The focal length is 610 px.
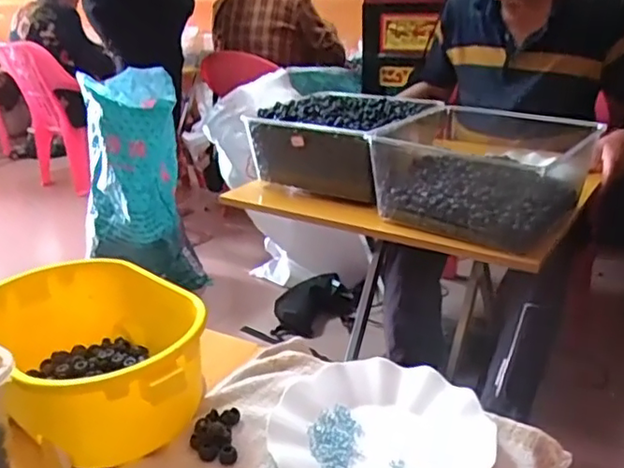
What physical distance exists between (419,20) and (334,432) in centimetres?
157.0

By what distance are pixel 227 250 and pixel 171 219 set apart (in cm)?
50.4

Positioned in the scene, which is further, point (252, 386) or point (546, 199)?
point (546, 199)

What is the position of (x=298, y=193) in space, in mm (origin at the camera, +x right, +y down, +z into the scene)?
(-24, -75, 1133)

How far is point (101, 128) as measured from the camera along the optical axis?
1573 millimetres

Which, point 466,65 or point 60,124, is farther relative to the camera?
point 60,124

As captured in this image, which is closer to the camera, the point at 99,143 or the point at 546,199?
the point at 546,199

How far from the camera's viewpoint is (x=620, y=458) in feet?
4.22

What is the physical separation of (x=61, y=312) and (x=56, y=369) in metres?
0.06

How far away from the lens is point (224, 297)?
182.1 centimetres

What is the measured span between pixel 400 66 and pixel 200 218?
105.0 cm

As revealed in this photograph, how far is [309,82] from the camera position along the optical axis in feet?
6.05

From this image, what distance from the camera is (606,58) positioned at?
1.41 m

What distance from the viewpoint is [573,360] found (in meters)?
1.37

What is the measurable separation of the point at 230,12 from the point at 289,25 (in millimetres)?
226

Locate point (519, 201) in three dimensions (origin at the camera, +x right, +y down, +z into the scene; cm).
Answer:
(32.3, -5.1, 94.6)

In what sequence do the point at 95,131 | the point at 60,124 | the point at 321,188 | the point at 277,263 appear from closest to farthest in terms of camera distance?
the point at 321,188
the point at 95,131
the point at 277,263
the point at 60,124

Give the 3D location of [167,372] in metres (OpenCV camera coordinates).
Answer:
(-0.113, 0.108, 0.476)

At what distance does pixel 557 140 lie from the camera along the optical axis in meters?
1.36

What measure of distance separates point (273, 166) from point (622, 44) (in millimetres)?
965

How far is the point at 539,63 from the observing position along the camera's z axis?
139.8 cm

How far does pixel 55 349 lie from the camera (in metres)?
0.64

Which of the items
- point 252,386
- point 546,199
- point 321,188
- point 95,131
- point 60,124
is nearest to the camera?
point 252,386
